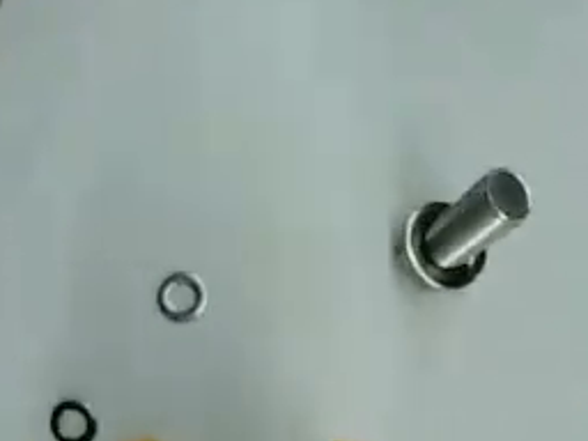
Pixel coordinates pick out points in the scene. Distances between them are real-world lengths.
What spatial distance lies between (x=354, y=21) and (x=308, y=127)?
0.074 meters

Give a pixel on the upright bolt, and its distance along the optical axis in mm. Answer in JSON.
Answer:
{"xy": [462, 228], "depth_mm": 155}

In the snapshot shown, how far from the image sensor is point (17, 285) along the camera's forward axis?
174mm

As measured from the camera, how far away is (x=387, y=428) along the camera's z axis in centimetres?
17.3

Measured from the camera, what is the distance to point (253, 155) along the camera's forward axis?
8.12 inches

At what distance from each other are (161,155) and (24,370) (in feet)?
0.350

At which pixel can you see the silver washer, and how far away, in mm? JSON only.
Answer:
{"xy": [180, 295], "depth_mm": 182}

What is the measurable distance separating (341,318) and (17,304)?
13.0cm

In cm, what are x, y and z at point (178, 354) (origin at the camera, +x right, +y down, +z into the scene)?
(-4.2, 5.0, 17.4)

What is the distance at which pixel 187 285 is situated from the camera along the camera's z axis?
0.601ft

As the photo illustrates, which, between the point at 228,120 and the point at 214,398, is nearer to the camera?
the point at 214,398

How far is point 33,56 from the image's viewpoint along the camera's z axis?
0.702ft

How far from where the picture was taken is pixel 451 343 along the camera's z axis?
0.188m

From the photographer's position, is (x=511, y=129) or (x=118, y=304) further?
(x=511, y=129)

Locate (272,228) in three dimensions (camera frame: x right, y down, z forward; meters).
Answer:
(-0.009, 0.003, 0.196)

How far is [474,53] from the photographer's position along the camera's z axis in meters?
0.245

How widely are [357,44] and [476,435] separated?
189 millimetres

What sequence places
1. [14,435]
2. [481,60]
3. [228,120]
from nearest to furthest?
[14,435] < [228,120] < [481,60]

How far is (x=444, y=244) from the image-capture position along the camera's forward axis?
0.558ft
